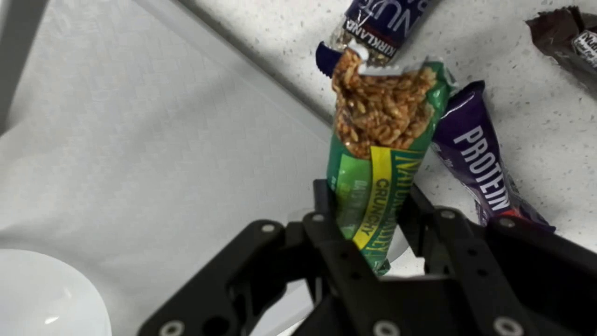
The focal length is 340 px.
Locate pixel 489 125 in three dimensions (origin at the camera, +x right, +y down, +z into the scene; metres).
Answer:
(0.109, -0.022, 0.198)

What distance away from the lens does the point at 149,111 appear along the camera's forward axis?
0.743 feet

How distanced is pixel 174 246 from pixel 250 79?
0.177 m

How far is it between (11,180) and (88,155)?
78 mm

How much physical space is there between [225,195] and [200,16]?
0.128 meters

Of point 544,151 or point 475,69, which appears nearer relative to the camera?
point 475,69

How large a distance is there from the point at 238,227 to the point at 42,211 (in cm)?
16.7

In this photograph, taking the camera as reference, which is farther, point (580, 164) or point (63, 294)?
point (63, 294)

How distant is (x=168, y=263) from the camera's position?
31.0cm

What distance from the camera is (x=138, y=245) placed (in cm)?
29.9

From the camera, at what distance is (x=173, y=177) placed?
0.255m

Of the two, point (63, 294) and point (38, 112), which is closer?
point (38, 112)

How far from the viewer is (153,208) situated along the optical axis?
0.899 ft

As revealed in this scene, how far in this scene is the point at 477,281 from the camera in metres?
0.084

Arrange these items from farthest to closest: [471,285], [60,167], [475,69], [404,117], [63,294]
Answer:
[63,294], [60,167], [475,69], [404,117], [471,285]

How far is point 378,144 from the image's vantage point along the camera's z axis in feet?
0.418

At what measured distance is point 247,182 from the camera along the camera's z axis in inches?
9.96

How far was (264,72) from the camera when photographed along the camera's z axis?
0.194 meters

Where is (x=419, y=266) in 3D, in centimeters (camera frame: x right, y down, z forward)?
(10.0, 8.7, 28.9)

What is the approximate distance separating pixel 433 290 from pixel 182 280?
0.286m

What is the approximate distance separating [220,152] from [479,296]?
0.633 feet

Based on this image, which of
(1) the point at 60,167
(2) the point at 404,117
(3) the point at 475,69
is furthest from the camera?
(1) the point at 60,167

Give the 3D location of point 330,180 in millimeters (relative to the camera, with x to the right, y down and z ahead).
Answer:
(13, 7, 149)
